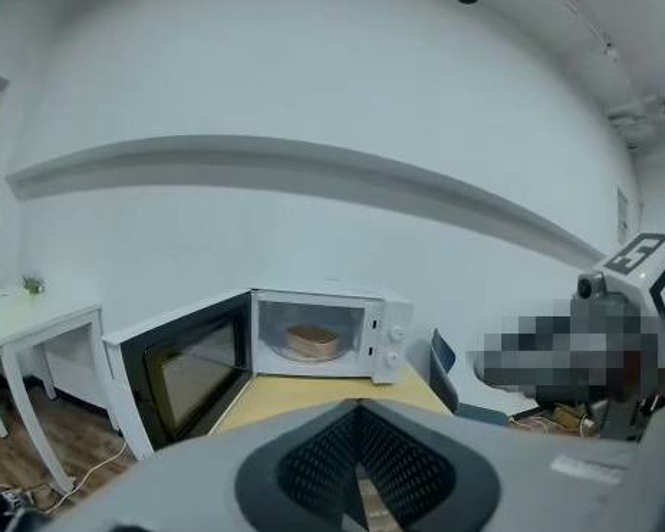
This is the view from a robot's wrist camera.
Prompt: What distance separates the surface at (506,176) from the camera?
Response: approximately 857 millimeters

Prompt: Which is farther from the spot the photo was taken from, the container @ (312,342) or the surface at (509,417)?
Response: the surface at (509,417)

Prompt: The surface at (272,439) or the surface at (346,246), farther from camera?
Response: the surface at (346,246)

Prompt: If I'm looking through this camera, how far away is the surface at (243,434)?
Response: approximately 67 millimeters

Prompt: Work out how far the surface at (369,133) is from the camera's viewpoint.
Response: approximately 790 millimeters

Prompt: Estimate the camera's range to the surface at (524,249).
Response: approximately 1045 millimeters

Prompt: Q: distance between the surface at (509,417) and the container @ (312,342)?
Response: approximately 1765 millimeters

